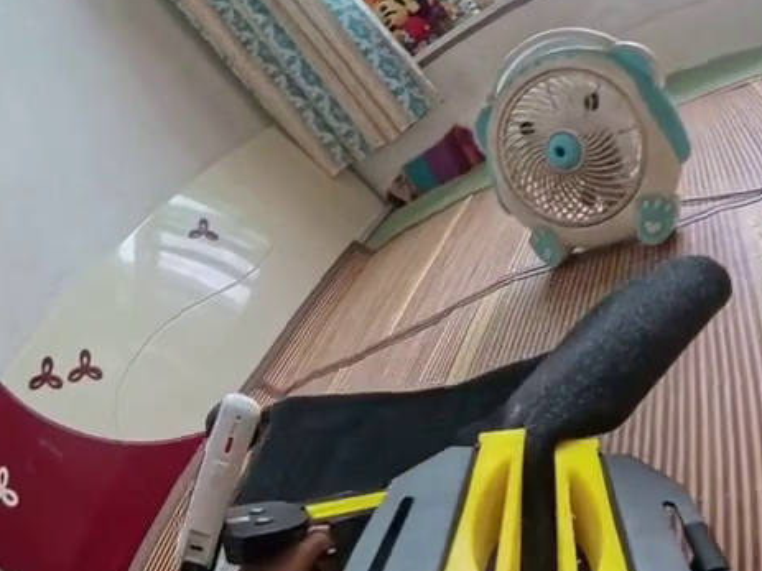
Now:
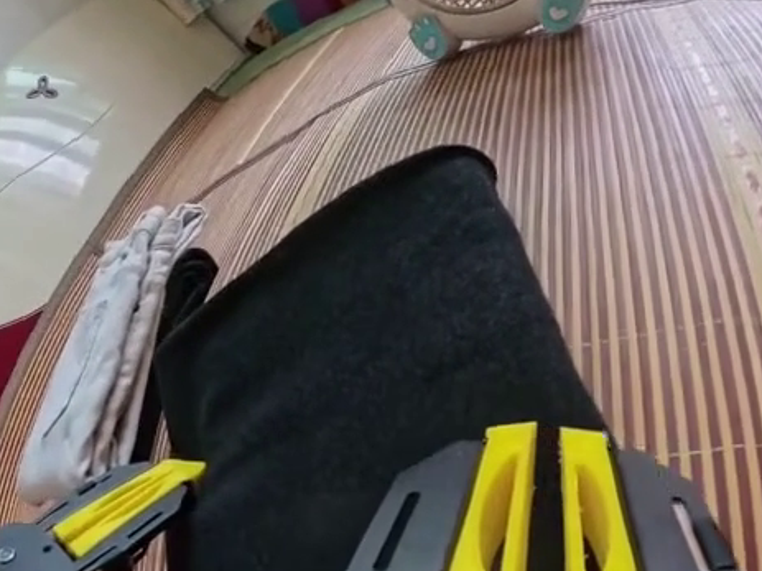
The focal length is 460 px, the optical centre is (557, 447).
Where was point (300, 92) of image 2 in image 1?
[439, 266]
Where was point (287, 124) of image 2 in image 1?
[430, 302]
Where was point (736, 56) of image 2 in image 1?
out of view
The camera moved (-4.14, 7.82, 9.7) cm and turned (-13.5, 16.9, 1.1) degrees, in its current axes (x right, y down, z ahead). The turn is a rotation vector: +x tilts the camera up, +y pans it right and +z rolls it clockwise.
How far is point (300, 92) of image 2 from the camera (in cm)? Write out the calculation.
Same point in image 1: (439, 266)
Lens distortion: too large to triangulate
Depth ≈ 68.5 cm
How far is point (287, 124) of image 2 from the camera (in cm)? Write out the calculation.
Same point in image 1: (430, 302)
Lens distortion: too large to triangulate
Depth ≈ 61.7 cm
